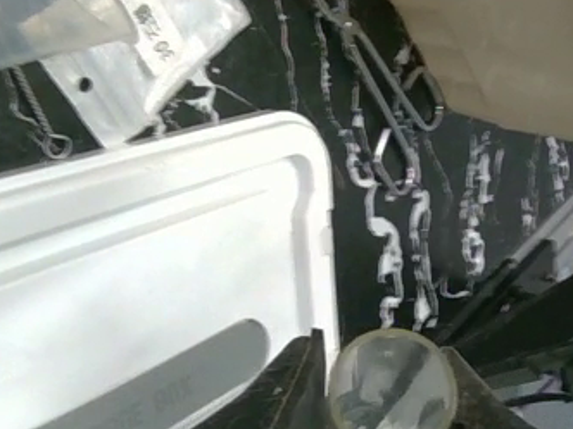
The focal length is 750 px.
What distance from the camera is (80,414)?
301 mm

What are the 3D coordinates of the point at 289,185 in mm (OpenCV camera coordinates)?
(3, -14, 379)

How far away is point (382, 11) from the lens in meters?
0.429

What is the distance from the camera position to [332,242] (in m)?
0.427

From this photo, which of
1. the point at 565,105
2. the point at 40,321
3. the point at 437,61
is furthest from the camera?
the point at 437,61

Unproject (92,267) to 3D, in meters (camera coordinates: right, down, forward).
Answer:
(-0.073, 0.021, 0.298)

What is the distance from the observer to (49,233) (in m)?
0.284

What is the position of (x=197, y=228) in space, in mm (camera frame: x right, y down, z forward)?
(-37, 6, 335)

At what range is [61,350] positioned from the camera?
0.960ft

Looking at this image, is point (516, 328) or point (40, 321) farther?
point (40, 321)

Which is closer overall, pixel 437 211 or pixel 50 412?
pixel 50 412

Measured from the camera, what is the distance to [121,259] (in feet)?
1.008

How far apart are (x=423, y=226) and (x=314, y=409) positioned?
39.3 centimetres

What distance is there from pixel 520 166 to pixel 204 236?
346 millimetres

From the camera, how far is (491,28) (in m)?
0.383

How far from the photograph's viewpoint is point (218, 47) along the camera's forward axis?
34.3 centimetres

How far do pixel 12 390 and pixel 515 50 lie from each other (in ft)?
0.939

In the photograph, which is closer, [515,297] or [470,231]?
[470,231]

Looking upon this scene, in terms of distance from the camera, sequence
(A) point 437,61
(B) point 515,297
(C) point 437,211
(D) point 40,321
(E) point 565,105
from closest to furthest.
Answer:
1. (D) point 40,321
2. (E) point 565,105
3. (A) point 437,61
4. (C) point 437,211
5. (B) point 515,297

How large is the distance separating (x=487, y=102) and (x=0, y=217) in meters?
0.290

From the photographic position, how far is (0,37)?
27.1 centimetres

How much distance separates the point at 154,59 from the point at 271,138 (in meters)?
0.069

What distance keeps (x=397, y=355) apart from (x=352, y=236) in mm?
327
